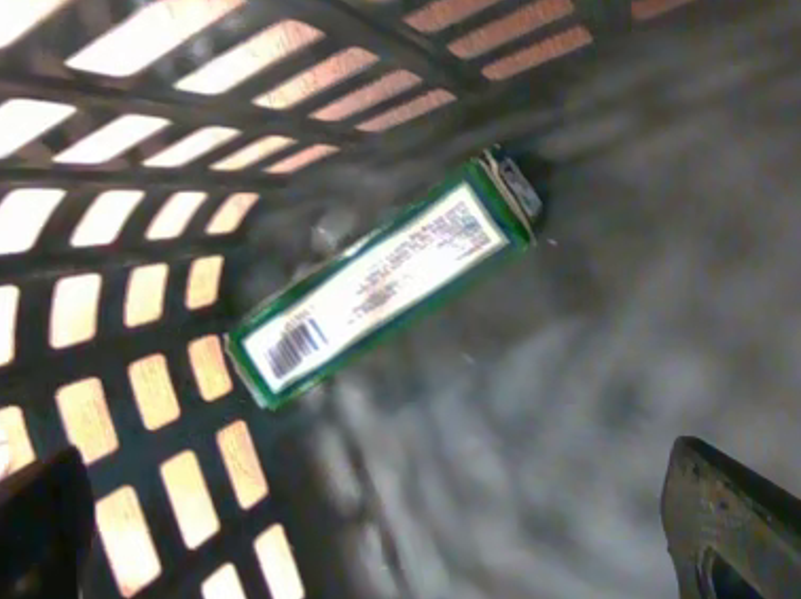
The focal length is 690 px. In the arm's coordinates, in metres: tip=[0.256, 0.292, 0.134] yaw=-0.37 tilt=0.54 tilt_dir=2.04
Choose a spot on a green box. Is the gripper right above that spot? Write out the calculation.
Green box: at (378, 282)
Where the gripper would land: (537, 319)
Gap right in the image ~ -0.035 m
Gap up in the image ~ 0.013 m
Image right, in the arm's axes = (cos(yaw), sin(yaw)) = (cos(-0.37), sin(-0.37)) = (0.932, -0.362)
Image up, in the arm's axes = (-sin(yaw), cos(yaw)) = (0.362, 0.932)
Move = gap right * image right + gap up * image up = -0.035 * (0.932, -0.362) + 0.013 * (0.362, 0.932) = (-0.028, 0.025) m
Target = tip + move = (0.256, 0.292) + (-0.028, 0.025) = (0.228, 0.317) m
Distance to move = sqrt((-0.028)**2 + 0.025**2) = 0.038 m
Lined up (within 0.02 m)? 0.038 >= 0.02, so no
